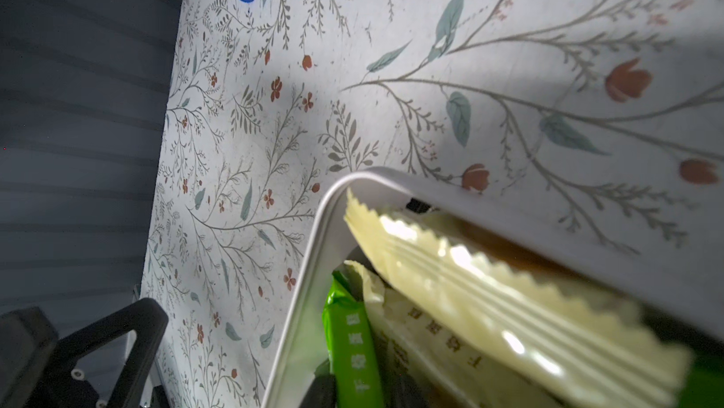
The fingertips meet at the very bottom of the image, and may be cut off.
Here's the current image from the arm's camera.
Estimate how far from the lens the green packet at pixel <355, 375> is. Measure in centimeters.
roughly 8.7 cm
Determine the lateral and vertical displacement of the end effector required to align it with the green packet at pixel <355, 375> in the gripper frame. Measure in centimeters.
0.3 cm left; 1.1 cm up
